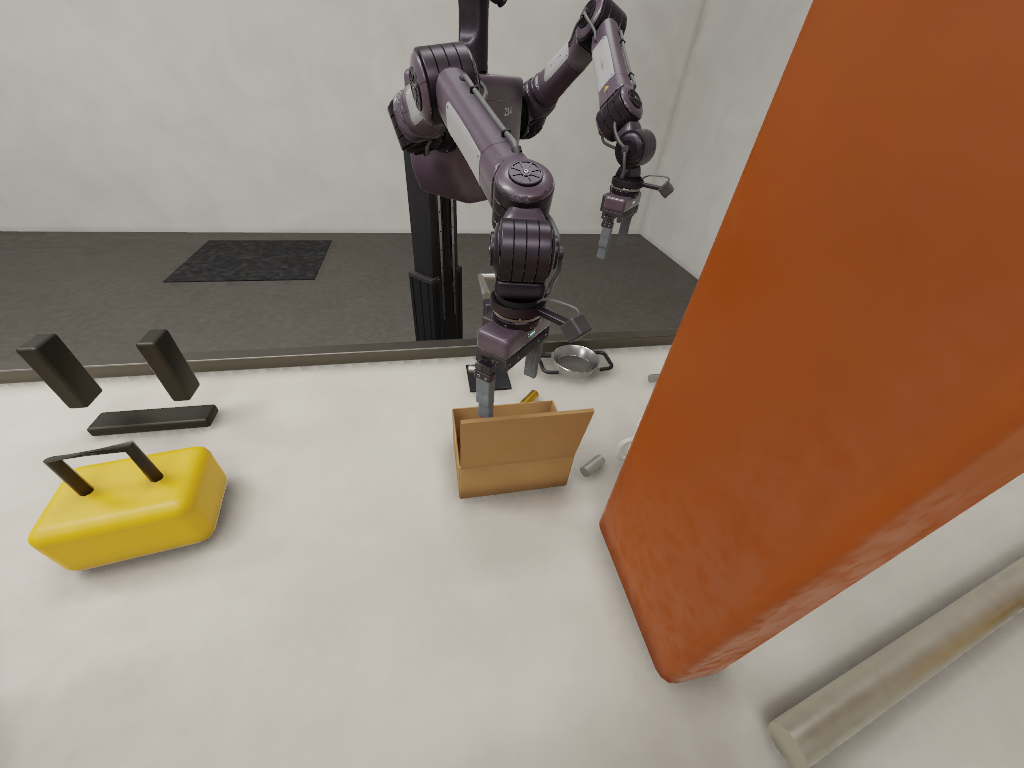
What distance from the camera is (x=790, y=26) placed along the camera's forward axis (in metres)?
2.66

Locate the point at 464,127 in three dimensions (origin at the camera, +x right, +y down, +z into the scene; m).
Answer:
(-0.062, -0.334, 0.493)

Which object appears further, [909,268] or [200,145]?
[200,145]

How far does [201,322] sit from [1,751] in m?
2.83

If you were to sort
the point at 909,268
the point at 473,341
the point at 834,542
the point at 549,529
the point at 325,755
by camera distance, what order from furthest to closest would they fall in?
the point at 473,341 > the point at 549,529 > the point at 325,755 > the point at 834,542 > the point at 909,268

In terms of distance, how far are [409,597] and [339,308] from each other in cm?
273.5

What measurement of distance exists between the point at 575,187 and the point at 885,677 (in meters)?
4.54

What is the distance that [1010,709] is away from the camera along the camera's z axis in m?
0.49

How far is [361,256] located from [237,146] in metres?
1.41

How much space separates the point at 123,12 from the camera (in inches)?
110.24

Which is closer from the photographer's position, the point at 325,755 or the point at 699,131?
the point at 325,755

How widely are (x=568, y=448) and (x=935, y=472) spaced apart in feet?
1.45

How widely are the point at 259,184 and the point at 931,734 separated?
16.130 feet

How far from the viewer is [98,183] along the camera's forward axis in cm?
340.0

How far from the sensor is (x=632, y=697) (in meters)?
0.47

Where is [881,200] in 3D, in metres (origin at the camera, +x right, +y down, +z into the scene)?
(0.209, -0.104, 0.214)

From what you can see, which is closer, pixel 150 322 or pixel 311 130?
pixel 150 322

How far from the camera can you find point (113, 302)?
106.62 inches

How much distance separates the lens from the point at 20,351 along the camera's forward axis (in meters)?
0.59

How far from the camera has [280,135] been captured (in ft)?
11.25

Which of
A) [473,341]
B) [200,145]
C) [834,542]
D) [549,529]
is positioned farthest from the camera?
[200,145]

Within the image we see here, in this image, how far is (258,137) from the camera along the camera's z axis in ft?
11.19

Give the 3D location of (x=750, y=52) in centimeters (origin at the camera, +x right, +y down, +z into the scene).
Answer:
(188.0, -261.4, 298.8)
